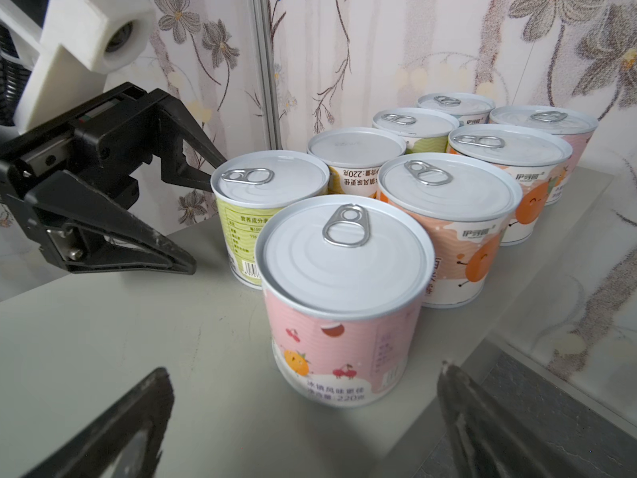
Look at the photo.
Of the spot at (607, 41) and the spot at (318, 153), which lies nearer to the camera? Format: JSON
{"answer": "spot at (318, 153)"}
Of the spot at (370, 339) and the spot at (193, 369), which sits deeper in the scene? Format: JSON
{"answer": "spot at (193, 369)"}
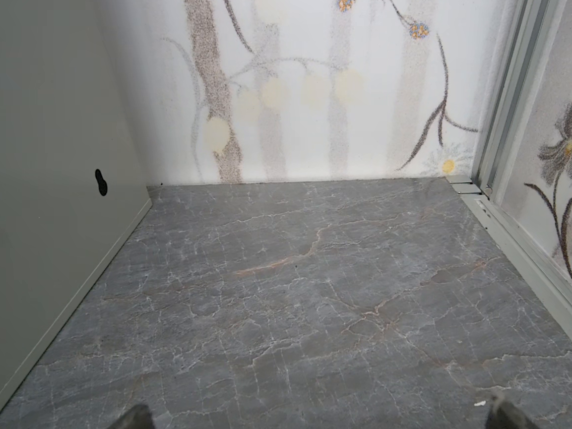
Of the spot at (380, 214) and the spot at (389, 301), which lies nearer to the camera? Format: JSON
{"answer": "spot at (389, 301)"}
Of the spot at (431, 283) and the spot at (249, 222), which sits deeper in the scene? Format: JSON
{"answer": "spot at (249, 222)"}
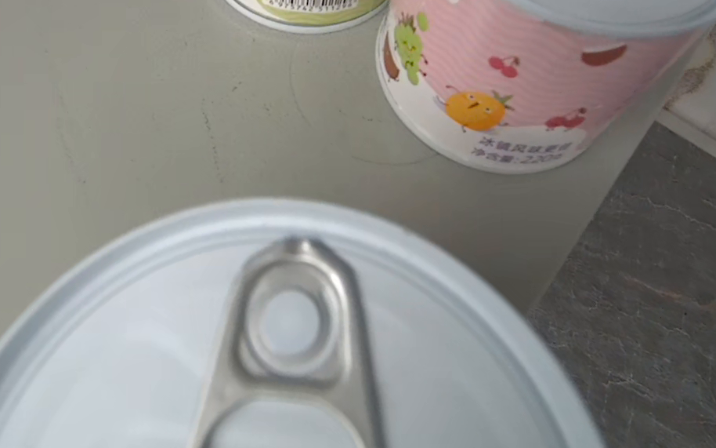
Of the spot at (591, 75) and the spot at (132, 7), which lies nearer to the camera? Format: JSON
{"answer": "spot at (591, 75)"}
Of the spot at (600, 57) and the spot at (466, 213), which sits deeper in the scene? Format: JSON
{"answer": "spot at (466, 213)"}
